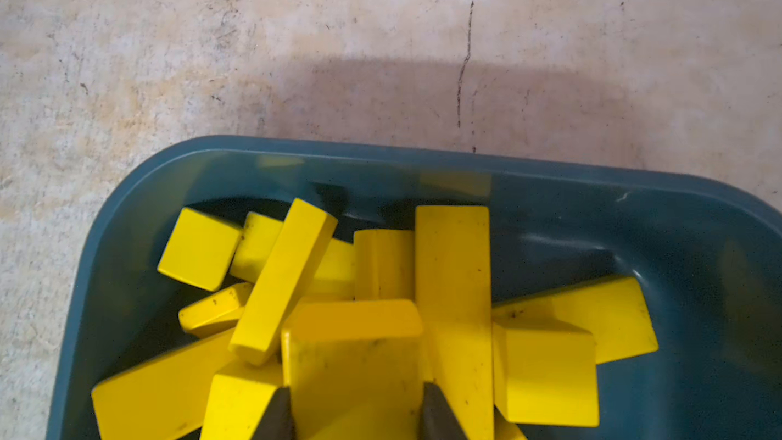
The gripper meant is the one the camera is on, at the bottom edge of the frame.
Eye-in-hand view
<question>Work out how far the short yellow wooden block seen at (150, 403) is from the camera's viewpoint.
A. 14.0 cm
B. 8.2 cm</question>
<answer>A.</answer>
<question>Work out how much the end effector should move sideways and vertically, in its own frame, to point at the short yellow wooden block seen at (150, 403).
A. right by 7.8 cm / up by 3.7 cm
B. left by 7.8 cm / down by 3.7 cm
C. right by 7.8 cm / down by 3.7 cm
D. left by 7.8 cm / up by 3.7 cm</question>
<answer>B.</answer>
